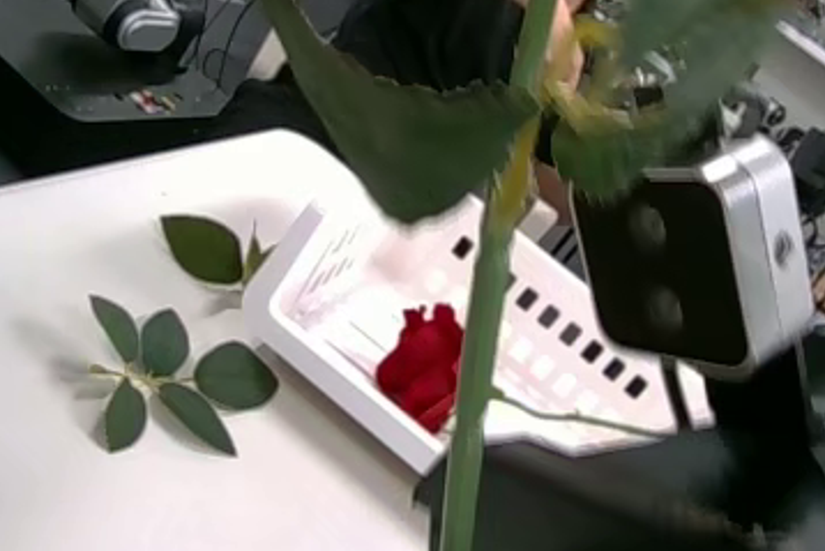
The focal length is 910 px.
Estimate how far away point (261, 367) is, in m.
0.605
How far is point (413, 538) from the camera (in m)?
0.569
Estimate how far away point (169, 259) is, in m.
0.659
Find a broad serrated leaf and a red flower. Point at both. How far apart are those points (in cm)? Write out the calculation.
Broad serrated leaf: pixel (236, 376), depth: about 58.1 cm
Red flower: pixel (420, 370), depth: about 62.9 cm
Gap in the image plane: about 11.6 cm
Depth gap = 62.9 - 58.1 = 4.8 cm
Distance = sqrt(gap in the image plane^2 + depth gap^2) = sqrt(11.6^2 + 4.8^2) = 12.6 cm
